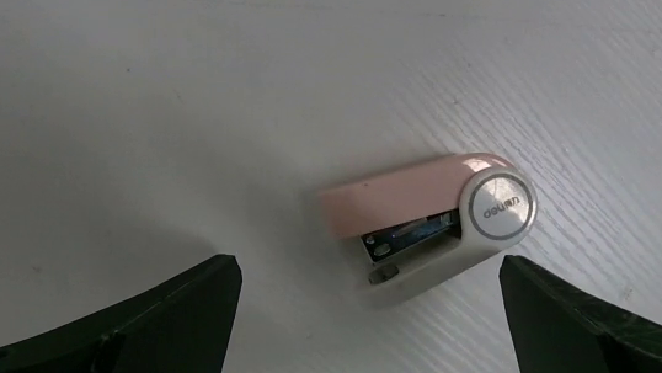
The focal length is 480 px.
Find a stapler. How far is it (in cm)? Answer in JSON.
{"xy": [415, 224], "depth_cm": 15.3}
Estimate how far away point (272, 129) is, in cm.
16.4
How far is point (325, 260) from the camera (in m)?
0.171
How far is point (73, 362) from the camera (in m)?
0.072
